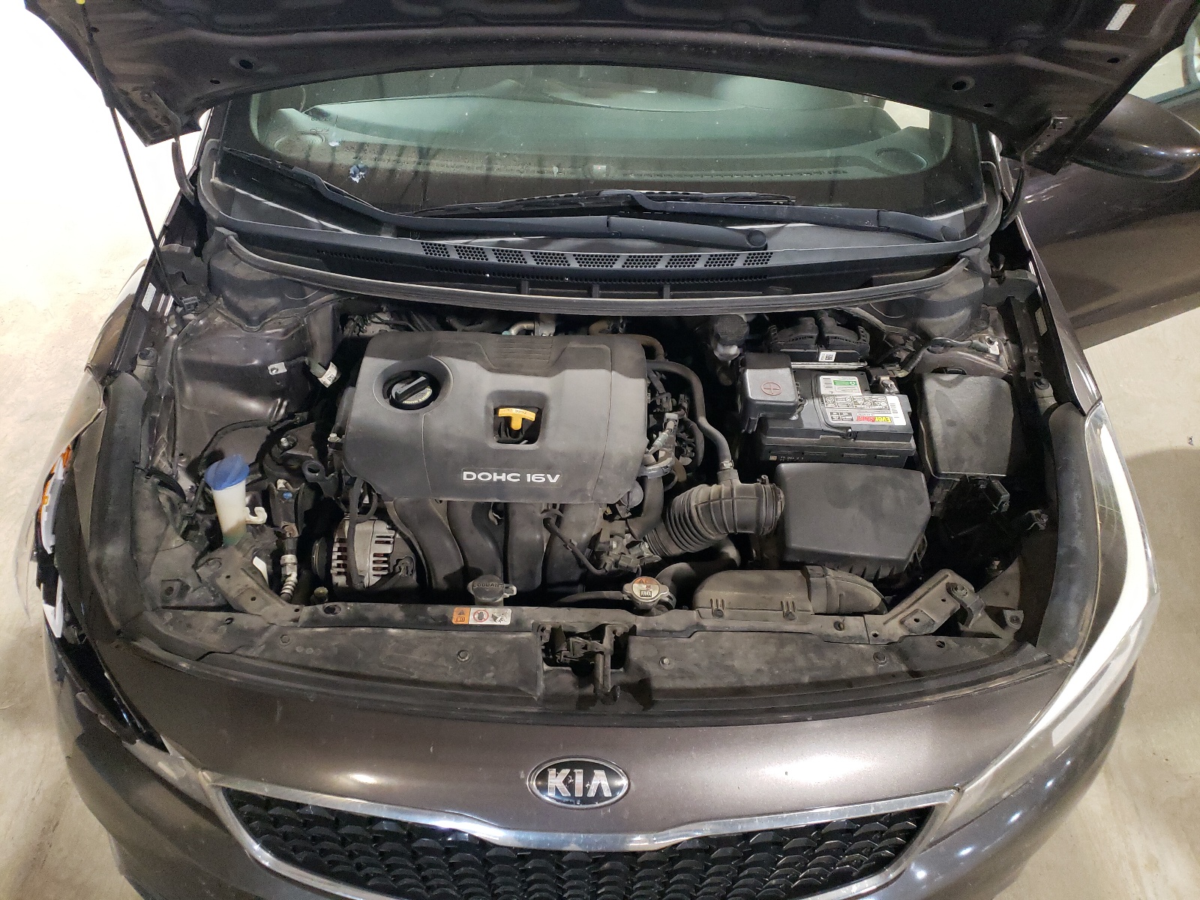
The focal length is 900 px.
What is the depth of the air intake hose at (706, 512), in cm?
142.0
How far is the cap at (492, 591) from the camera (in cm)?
122.5
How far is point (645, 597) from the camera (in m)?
1.210
